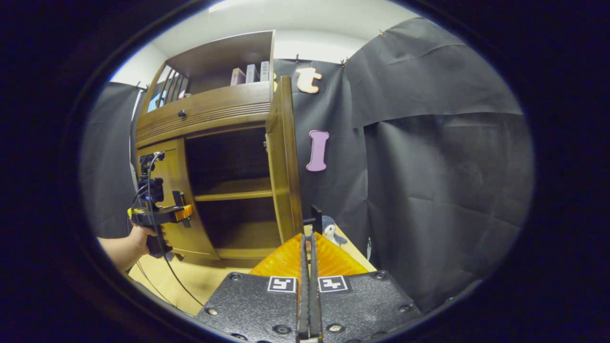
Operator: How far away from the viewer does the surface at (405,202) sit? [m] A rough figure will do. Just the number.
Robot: 0.57
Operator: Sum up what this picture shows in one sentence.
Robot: A fisheye view shows a gripper in front of an open wooden cabinet, with a person's hand holding another device on the left and black cloth covering the walls.
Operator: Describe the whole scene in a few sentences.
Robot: A wooden cabinet with its lower doors open stands in front of black fabric hung along the walls, with a few items on its upper shelf. On the left, a hand holds a black device with orange parts, and letter-shaped decorations hang on the fabric to the right of the cabinet. At the bottom, a black gripper with orange pieces and two square printed markers points toward the scene.
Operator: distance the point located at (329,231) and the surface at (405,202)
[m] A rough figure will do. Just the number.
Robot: 0.37
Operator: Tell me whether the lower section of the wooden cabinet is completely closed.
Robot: No, the lower section is open.
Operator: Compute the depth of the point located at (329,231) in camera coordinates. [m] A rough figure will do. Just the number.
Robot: 0.53
